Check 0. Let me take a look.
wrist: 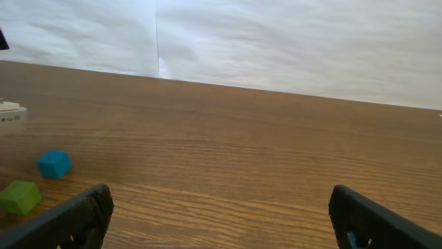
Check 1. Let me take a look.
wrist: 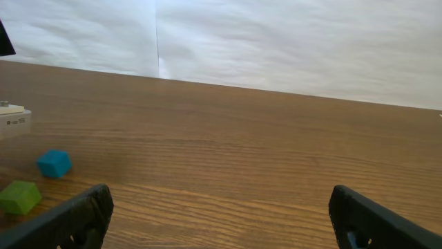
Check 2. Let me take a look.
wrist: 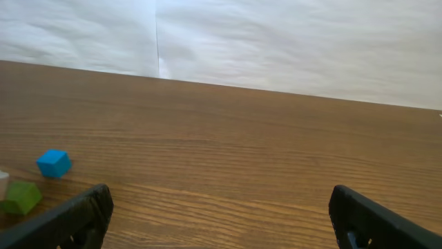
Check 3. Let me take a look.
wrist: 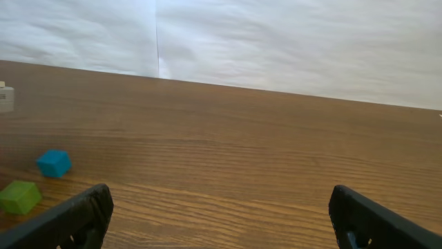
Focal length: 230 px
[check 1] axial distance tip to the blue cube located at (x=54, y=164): 16.8 centimetres
